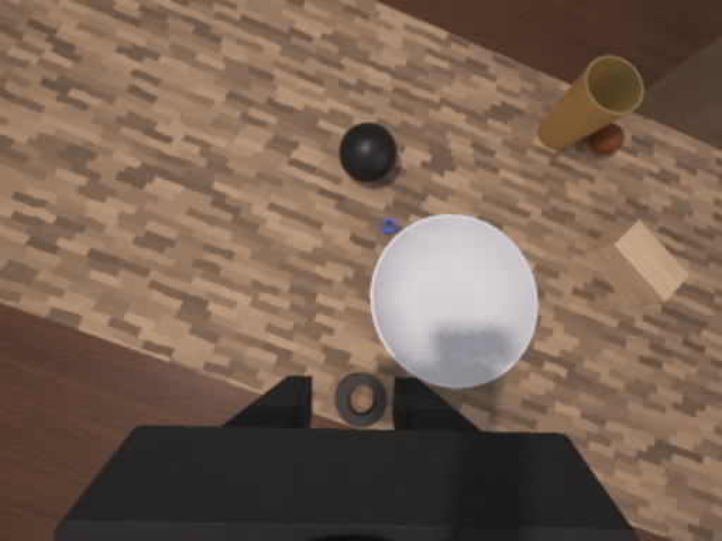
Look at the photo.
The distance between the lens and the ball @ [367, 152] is 0.438 m.
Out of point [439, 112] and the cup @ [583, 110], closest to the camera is the cup @ [583, 110].
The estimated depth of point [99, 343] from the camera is 1.181 m.
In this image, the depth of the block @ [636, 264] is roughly 0.470 m.
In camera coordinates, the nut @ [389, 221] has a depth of 0.489 m.
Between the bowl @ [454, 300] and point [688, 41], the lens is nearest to the bowl @ [454, 300].
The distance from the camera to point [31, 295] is 0.433 m.
